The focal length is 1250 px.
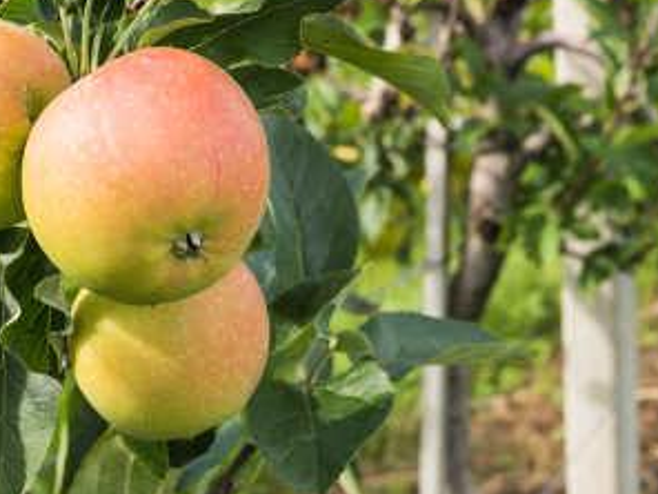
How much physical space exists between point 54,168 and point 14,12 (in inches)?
3.7

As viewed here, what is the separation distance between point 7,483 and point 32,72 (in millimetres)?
169

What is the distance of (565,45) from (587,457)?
0.83 m

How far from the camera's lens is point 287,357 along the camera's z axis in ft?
2.06

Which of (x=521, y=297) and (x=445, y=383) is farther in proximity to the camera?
(x=521, y=297)

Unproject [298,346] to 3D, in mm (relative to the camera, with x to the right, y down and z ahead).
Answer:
(-14, 48, 630)

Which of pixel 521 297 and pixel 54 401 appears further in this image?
pixel 521 297

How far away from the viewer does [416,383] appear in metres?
3.09

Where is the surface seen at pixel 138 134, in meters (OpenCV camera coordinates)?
(-0.06, -0.04, 0.44)

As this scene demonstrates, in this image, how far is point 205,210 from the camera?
1.49ft

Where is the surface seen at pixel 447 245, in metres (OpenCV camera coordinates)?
(0.18, 0.00, 1.84)

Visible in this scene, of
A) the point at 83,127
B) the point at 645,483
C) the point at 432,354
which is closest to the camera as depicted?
the point at 83,127

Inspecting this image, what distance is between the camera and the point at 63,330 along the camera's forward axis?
0.53 meters

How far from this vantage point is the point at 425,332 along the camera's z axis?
2.47 feet

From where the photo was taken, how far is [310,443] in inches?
24.4

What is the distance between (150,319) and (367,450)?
2604mm

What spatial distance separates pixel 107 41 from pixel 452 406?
5.22ft

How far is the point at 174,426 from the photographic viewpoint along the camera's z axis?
53cm

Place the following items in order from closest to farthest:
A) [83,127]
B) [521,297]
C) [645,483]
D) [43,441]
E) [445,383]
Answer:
1. [83,127]
2. [43,441]
3. [445,383]
4. [645,483]
5. [521,297]

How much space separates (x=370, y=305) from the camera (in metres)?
1.21

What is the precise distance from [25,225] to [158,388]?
9cm

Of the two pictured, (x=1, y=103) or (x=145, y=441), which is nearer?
(x=1, y=103)

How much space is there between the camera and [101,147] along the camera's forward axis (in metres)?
0.44
